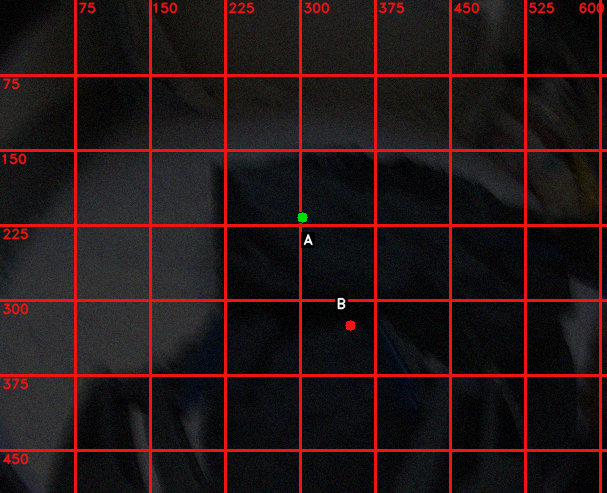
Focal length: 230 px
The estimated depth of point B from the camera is 18.9cm.
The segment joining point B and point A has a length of 11.4cm.
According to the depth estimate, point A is 23.2cm from the camera.
